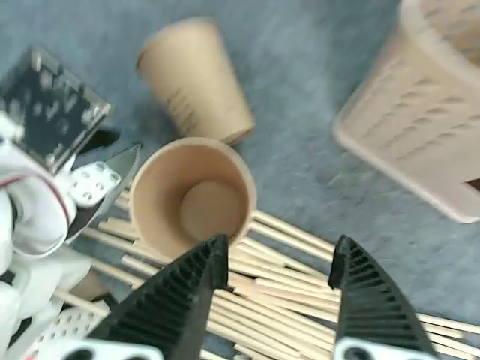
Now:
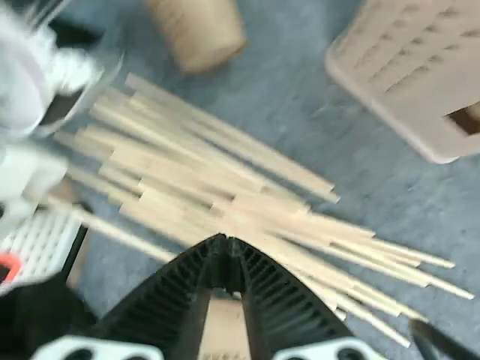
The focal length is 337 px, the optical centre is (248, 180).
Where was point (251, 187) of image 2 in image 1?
[272, 266]
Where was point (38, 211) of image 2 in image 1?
[63, 310]
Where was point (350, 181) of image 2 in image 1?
[374, 250]
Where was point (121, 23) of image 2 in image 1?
[136, 117]
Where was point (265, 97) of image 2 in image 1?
[278, 172]
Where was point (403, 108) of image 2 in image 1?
[418, 173]
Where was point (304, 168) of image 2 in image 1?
[325, 239]
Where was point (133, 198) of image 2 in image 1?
hidden
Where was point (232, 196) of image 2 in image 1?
[254, 277]
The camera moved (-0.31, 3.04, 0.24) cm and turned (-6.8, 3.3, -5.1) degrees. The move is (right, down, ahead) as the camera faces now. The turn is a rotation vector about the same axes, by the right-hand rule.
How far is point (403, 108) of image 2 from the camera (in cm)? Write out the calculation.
Match in image 1: (418, 173)
Lens distortion: small
Without the rotation = (418, 173) rotated by (6.8, -3.3, 5.1) degrees = (397, 148)
Parallax in y = 148 - 108 = 40 px
Pixels from centre = 148 - 180 = -32 px
Depth = (focal length · move down - pixels from centre · move ahead) / parallax = (337 · 3.04 - (-32) · 0.24) / 40 = (1024.48 - (-7.68)) / 40 = 1032.16 / 40 = 25.8 cm
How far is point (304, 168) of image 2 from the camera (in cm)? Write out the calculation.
Match in image 1: (325, 239)
Lens distortion: small
Without the rotation = (325, 239) rotated by (6.8, -3.3, 5.1) degrees = (300, 204)
Parallax in y = 204 - 168 = 36 px
Pixels from centre = 204 - 180 = 24 px
Depth = (focal length · move down - pixels from centre · move ahead) / parallax = (337 · 3.04 - 24 · 0.24) / 36 = (1024.48 - 5.76) / 36 = 1018.72 / 36 = 28.3 cm
